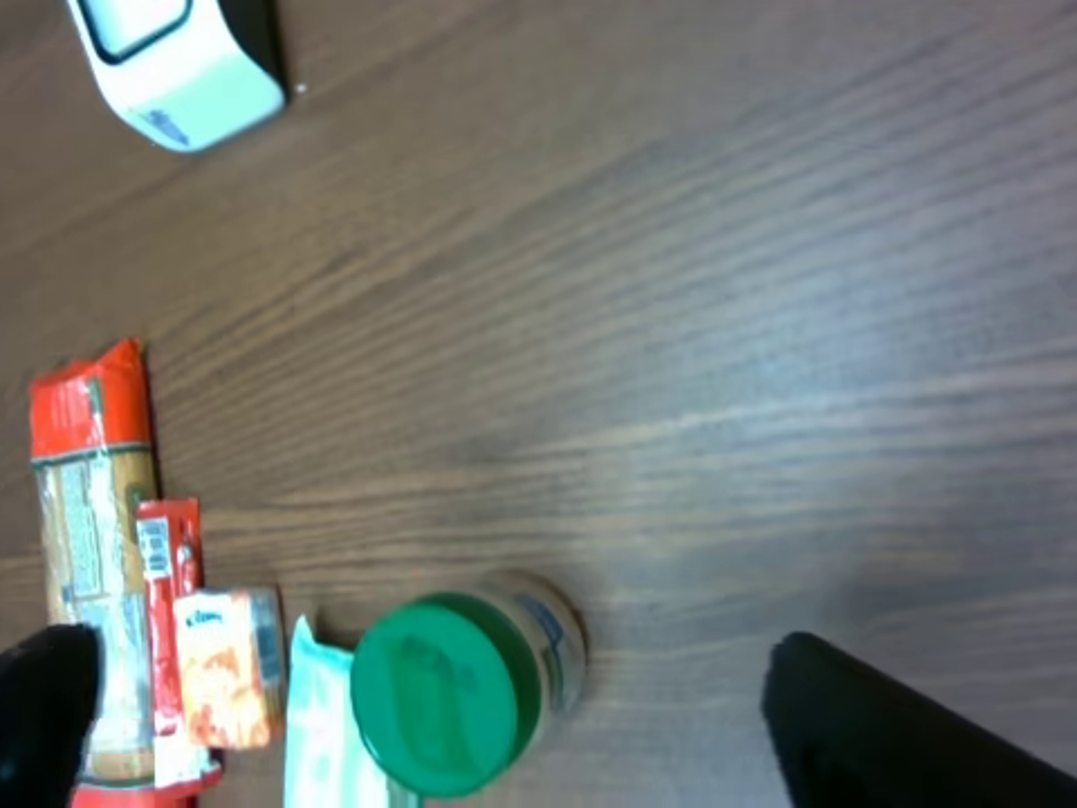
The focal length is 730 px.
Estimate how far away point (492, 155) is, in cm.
34.6
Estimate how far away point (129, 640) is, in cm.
39.4
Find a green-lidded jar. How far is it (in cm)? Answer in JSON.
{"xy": [470, 663], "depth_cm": 24.4}
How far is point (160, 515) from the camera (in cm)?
40.7
